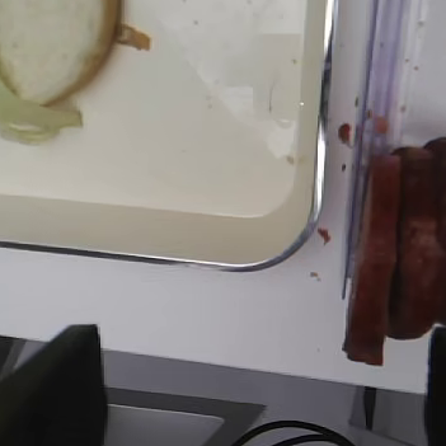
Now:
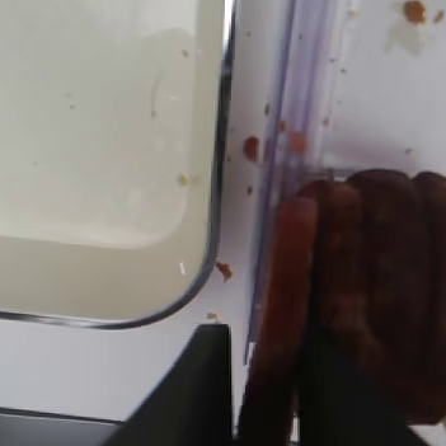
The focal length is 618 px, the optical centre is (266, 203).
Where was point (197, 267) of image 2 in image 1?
[306, 218]
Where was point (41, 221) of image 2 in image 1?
[184, 196]
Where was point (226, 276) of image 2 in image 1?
[326, 240]
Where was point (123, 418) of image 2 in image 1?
[243, 365]
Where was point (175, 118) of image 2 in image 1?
[287, 111]
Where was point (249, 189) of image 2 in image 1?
[343, 166]
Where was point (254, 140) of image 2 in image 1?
[347, 126]
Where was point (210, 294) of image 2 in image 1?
[312, 255]
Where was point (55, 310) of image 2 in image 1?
[198, 258]
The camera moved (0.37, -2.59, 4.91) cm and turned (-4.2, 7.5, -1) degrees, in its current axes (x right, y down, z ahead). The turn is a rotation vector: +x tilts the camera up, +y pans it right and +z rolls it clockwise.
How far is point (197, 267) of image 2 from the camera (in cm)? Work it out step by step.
Match in image 1: (306, 218)
Lens distortion: small
Corrected for the turn = (306, 218) rotated by (4.2, -7.5, 1) degrees = (225, 173)
Disparity in y = 173 - 267 = -94 px
Pixels from centre = 173 - 203 = -30 px
Depth = (focal length · move down - pixels from centre · move ahead) / disparity = (618 · (-2.59) - (-30) · 4.91) / (-94) = (-1600.62 - (-147.3)) / (-94) = -1453.32 / (-94) = 15.5 cm
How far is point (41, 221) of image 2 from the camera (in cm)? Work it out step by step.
Match in image 1: (184, 196)
Lens distortion: small
Corrected for the turn = (184, 196) rotated by (4.2, -7.5, 1) degrees = (100, 148)
Disparity in y = 148 - 221 = -73 px
Pixels from centre = 148 - 203 = -55 px
Depth = (focal length · move down - pixels from centre · move ahead) / disparity = (618 · (-2.59) - (-55) · 4.91) / (-73) = (-1600.62 - (-270.05)) / (-73) = -1330.57 / (-73) = 18.2 cm
